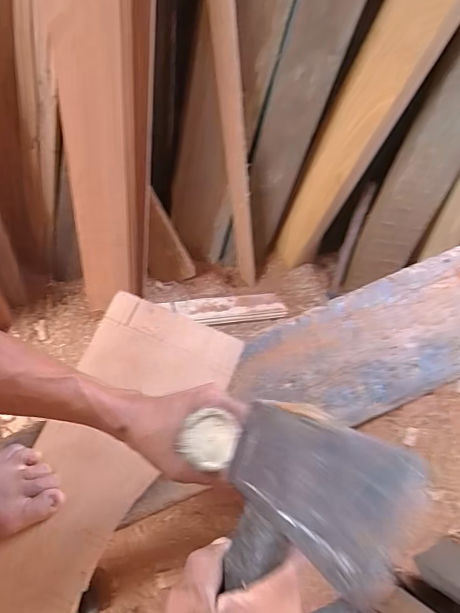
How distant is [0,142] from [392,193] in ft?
2.697

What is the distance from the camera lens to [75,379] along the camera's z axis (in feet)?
1.192

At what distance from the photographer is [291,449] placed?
0.238 m

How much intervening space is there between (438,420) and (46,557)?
1.102m

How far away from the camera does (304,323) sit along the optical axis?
2.266ft

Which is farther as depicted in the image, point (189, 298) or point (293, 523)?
point (189, 298)

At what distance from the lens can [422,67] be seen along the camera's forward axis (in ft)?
2.914

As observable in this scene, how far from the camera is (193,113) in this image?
925mm

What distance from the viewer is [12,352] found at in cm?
35.8

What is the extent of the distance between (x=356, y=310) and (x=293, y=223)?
1.415 ft

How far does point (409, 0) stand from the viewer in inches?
33.30

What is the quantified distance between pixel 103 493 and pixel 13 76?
0.672 meters

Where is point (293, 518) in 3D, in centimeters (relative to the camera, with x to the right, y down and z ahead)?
(3.3, 11.6, 22.3)

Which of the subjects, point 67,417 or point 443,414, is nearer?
point 67,417

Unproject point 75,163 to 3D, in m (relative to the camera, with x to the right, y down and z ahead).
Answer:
(-0.291, -0.248, 0.803)

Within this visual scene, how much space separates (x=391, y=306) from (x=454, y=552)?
76.6 centimetres

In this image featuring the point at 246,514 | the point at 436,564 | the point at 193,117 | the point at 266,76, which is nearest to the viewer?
the point at 246,514

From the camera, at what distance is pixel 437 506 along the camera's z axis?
1167mm

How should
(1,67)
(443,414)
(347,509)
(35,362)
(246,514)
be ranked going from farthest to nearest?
(443,414) > (1,67) > (35,362) > (246,514) > (347,509)

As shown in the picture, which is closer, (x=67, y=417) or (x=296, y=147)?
(x=67, y=417)

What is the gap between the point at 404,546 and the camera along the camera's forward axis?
108.6 centimetres

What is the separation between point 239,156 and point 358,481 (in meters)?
0.798

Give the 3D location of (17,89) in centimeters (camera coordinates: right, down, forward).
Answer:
(-35.6, -34.4, 72.6)
